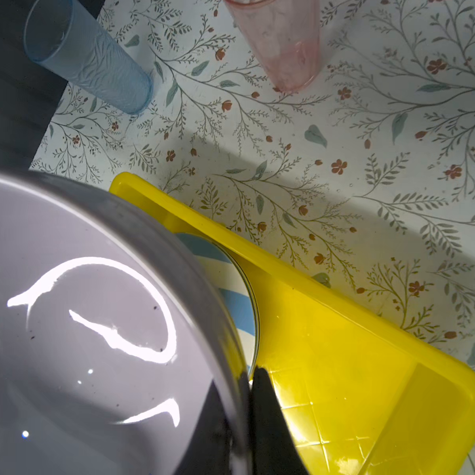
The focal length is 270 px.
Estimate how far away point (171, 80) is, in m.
0.404
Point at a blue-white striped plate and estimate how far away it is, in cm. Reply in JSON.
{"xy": [225, 274], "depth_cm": 29.2}
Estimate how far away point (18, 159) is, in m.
0.547
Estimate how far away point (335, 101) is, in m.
0.312
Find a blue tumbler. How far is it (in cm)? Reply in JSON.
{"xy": [67, 42], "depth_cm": 28.9}
